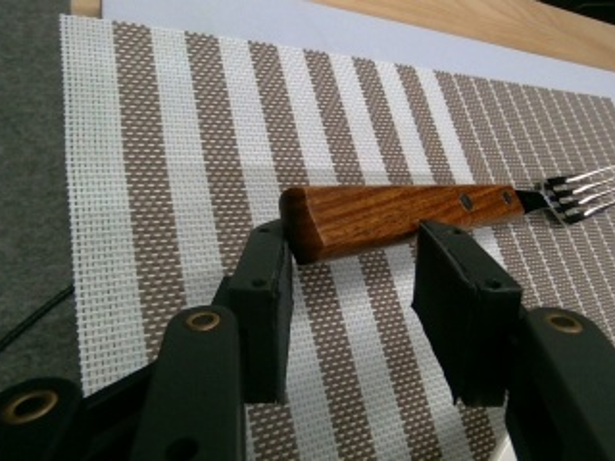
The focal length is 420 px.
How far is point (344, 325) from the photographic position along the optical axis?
129mm

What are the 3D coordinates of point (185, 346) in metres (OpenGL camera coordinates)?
(-0.018, -0.017, -0.062)

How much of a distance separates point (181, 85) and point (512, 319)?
0.392 ft

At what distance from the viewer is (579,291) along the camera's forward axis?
0.590 feet

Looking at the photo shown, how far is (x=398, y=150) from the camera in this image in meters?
0.166

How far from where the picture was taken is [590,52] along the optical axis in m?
0.325

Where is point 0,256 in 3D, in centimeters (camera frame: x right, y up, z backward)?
(-50.6, -4.3, -69.9)

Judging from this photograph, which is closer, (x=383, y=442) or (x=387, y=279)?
(x=383, y=442)

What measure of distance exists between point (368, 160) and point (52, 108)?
2.829ft

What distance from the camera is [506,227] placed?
175 mm

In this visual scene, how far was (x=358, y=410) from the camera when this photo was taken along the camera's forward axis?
0.121 metres

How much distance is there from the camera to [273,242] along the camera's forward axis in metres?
0.089

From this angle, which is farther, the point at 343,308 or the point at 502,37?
the point at 502,37

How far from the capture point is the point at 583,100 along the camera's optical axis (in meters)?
0.244

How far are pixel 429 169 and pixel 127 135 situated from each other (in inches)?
4.42

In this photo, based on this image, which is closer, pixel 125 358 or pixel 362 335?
pixel 125 358

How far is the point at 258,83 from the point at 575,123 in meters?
0.187

